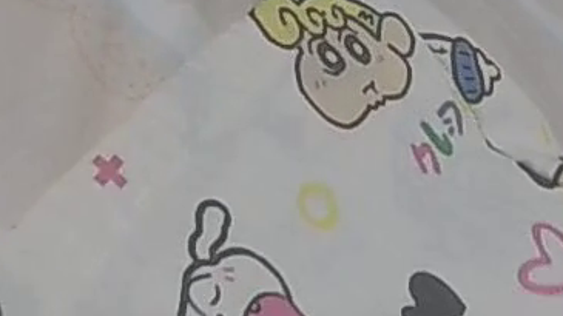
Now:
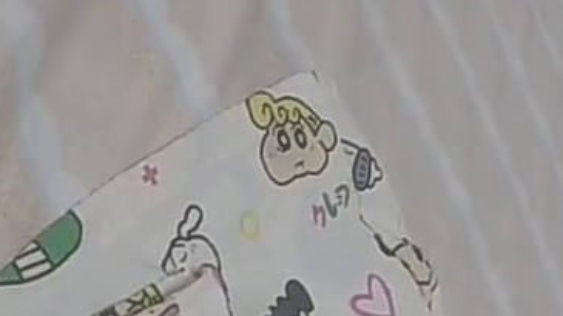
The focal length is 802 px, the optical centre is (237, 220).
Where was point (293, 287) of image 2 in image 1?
[423, 284]
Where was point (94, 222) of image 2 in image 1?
[23, 286]
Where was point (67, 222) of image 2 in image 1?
out of view
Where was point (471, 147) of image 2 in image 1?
out of view
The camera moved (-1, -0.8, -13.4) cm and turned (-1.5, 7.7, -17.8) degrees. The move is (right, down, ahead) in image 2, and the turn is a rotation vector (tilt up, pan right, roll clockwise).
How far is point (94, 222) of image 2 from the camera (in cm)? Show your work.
In image 1: (23, 286)
Lens distortion: small
Corrected for the turn = (23, 286) rotated by (1.5, -7.7, 17.8) degrees = (-103, 179)
Parallax in x = -103 - 94 = -197 px
Pixels from centre = -103 - 237 = -340 px
Depth = (focal length * move right - pixels from centre * move ahead) / parallax = (802 * (-1) - (-340) * (-13.4)) / (-197) = (-802 - 4556) / (-197) = -5358 / (-197) = 27.2 cm
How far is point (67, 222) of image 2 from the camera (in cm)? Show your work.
In image 1: out of view, so can't triangulate
Depth: about 26.1 cm
